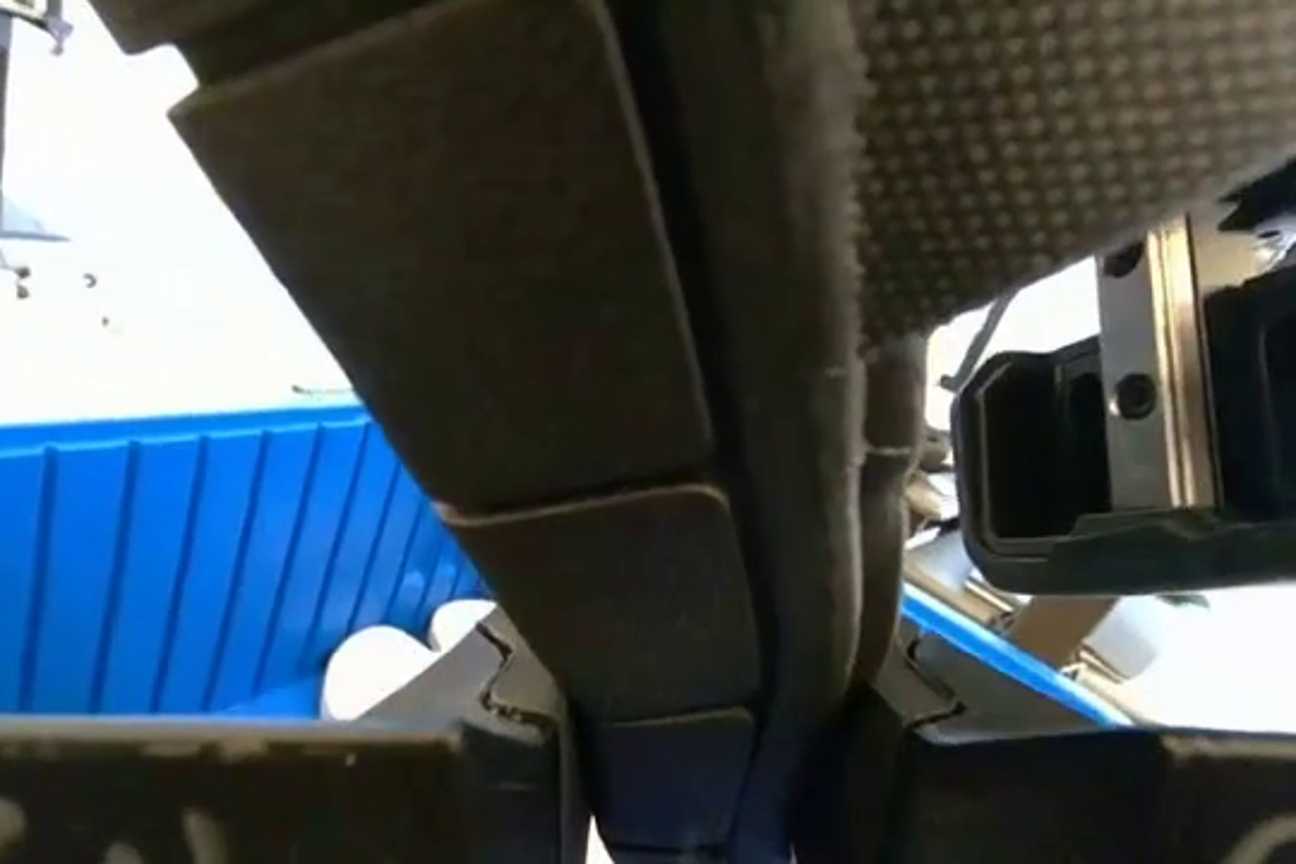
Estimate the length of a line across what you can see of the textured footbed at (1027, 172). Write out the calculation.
Physical size ≈ 2.3 cm
Endpoints: (862, 172), (1258, 172)
Apparent size = 1258 - 862 = 396 px
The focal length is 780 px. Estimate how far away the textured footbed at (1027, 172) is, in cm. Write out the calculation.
Distance from the camera = focal length * physical size / apparent size = 780 * 2.3 / 396 = 4.5 cm
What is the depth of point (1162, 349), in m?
0.121
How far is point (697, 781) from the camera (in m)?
0.073
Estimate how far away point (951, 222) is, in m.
0.046
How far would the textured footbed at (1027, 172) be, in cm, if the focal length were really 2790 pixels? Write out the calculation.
Distance from the camera = focal length * physical size / apparent size = 2790 * 2.3 / 396 = 16.2 cm
